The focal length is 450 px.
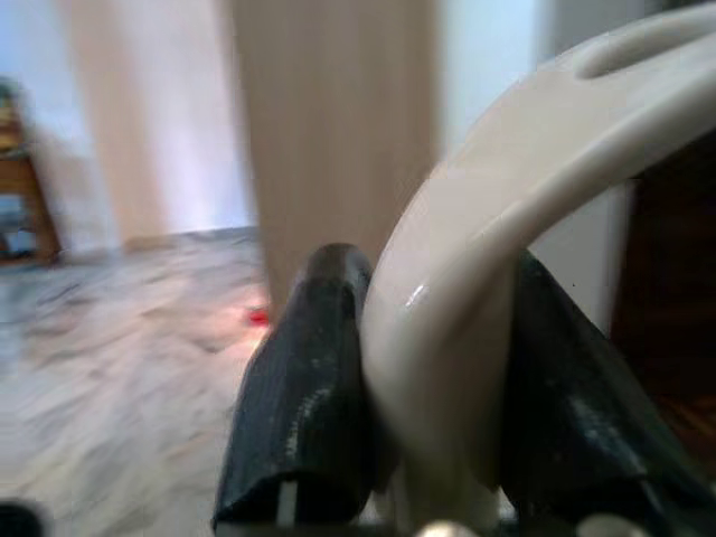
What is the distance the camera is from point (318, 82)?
0.918 metres

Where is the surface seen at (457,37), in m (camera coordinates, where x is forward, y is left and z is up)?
(0.863, -0.193, 0.426)

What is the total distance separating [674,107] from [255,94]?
0.934 meters

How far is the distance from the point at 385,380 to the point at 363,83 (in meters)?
0.945

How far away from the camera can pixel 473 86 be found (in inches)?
32.29

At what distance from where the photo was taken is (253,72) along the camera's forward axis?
2.964ft

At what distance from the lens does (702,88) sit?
71mm

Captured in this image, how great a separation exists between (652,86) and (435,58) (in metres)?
0.944

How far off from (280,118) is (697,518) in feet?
3.084

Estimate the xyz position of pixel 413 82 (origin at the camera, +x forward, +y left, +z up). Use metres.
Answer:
(0.935, -0.119, 0.369)

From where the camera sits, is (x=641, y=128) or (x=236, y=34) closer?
(x=641, y=128)

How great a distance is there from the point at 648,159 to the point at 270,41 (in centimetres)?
94.5

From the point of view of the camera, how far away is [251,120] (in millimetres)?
929

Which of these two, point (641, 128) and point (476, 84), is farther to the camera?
point (476, 84)

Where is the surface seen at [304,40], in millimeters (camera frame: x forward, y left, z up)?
(905, 101, 440)

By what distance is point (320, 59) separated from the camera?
0.912m

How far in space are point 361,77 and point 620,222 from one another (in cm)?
55.3

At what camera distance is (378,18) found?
90.5 centimetres

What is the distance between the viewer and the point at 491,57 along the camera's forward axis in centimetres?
77.9

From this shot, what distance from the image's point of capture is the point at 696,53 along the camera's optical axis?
76 millimetres

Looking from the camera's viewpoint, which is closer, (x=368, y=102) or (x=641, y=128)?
(x=641, y=128)
